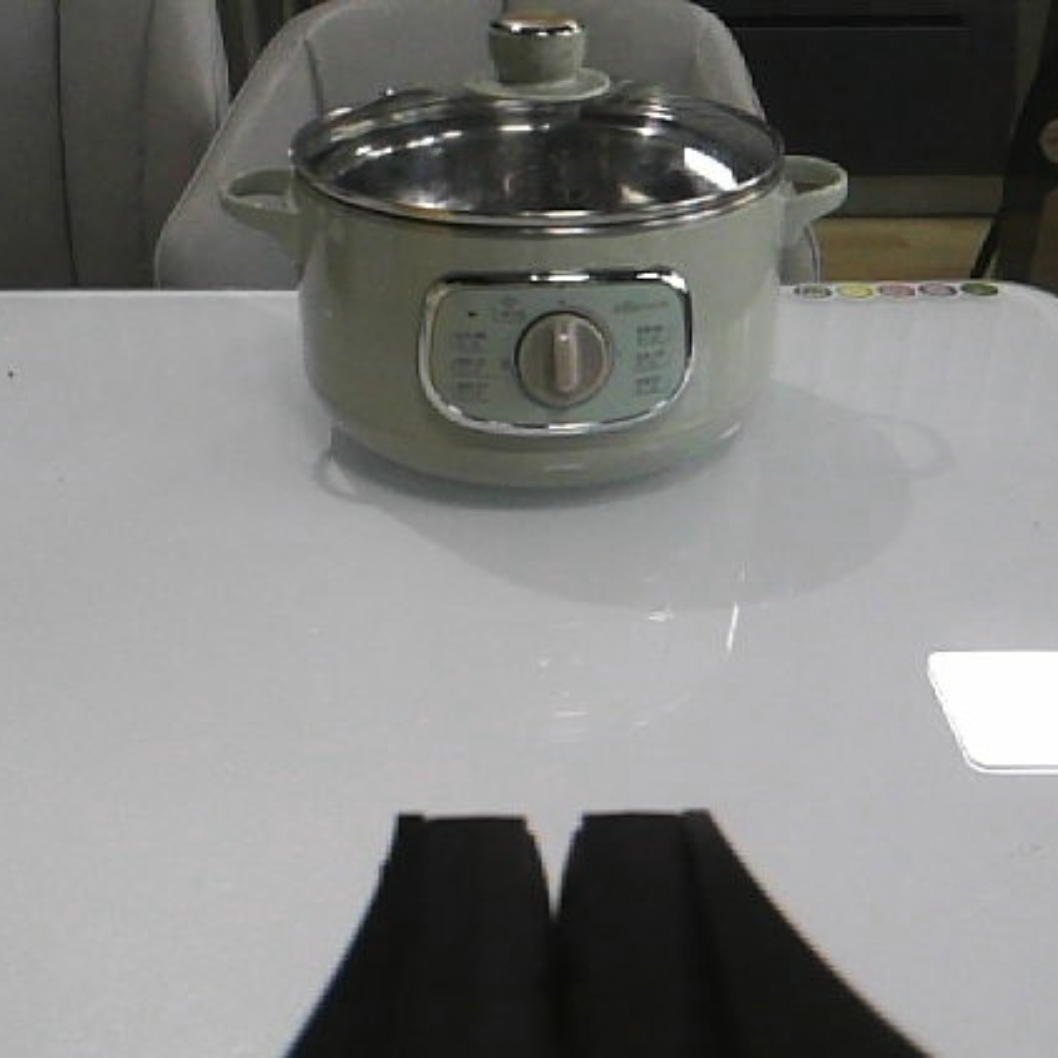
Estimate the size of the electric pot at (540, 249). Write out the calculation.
Actual size ≈ 25.7 cm
Edge pixels: (295, 141), (760, 388)
Apparent size = sqrt((760 - 295)^2 + (388 - 141)^2) = 527 px
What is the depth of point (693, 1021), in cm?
9.3
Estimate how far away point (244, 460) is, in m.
0.633
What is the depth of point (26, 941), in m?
0.377
